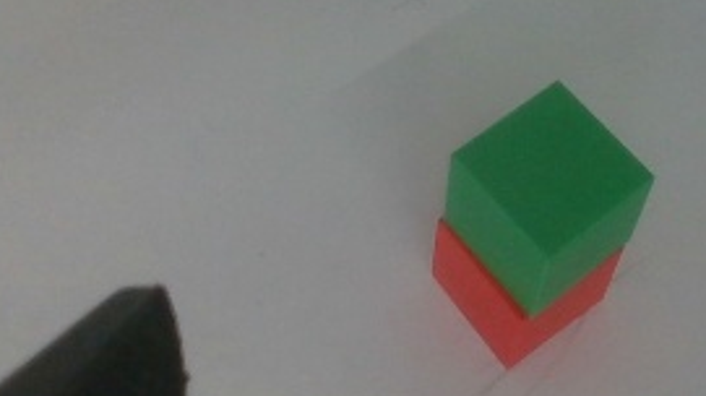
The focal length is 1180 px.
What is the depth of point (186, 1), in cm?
57.9
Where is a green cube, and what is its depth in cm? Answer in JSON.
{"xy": [550, 183], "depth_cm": 39.3}
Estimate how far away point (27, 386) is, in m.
0.096
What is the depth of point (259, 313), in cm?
48.3
